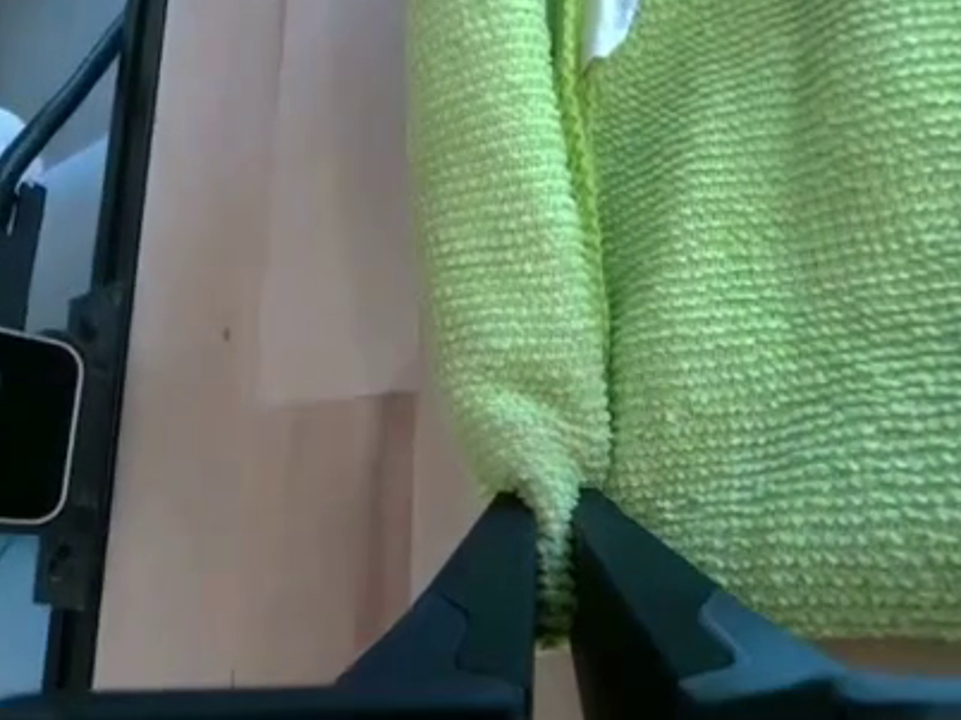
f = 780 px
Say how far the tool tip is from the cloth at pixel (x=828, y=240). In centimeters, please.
5.2
